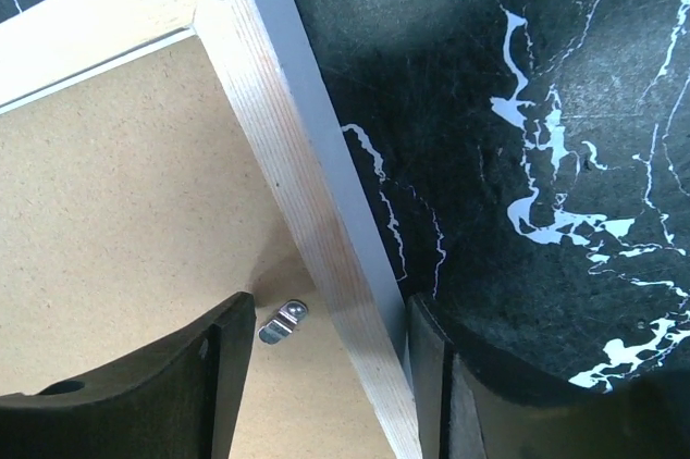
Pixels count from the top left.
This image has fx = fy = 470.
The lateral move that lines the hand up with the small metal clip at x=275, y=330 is 1.8 centimetres left.
